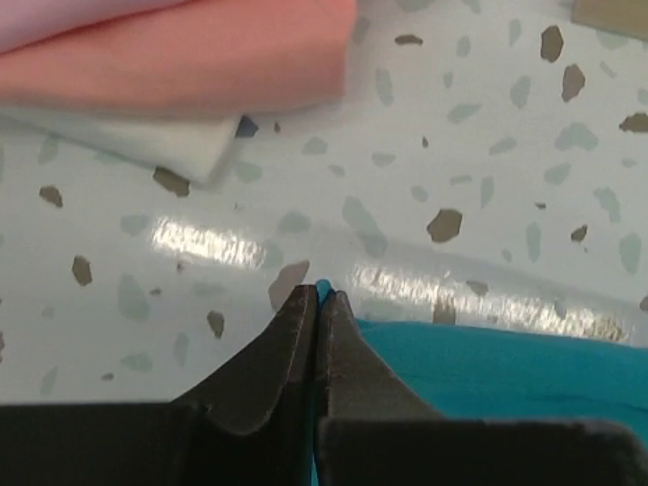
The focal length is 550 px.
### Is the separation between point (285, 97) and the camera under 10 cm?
no

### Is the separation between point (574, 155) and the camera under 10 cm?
no

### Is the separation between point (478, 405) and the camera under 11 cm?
no

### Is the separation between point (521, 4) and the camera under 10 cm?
no

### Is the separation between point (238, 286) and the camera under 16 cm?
no

